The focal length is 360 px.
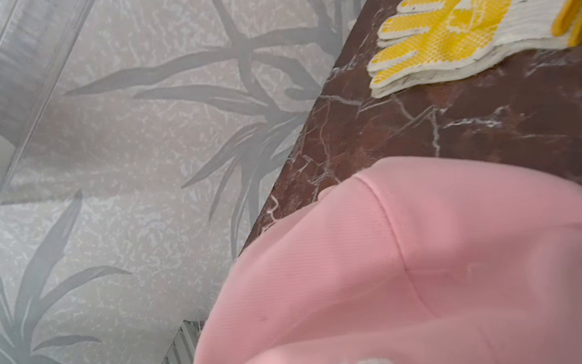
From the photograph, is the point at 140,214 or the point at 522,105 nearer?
the point at 522,105

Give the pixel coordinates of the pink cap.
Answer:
(438,310)

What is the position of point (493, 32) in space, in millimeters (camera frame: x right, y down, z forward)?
(184, -124, 362)

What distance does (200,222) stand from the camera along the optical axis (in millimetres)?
614

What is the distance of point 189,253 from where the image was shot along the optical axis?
61.6 cm

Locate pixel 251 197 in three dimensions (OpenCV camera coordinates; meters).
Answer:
(-0.073, 0.030, 0.648)

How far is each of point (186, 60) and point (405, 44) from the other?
0.30m

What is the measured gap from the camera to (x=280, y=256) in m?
0.14

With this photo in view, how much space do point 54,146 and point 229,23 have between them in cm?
30.2

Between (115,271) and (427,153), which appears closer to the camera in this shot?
(427,153)

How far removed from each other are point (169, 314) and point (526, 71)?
596 mm

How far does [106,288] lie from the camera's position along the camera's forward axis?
22.16 inches

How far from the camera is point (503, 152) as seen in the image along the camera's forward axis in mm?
322

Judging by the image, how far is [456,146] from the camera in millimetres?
359

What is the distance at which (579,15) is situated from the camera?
313 millimetres

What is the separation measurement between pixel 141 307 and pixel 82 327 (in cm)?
9.4

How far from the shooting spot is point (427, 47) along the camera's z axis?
1.345ft

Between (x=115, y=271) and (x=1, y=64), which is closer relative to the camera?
(x=1, y=64)
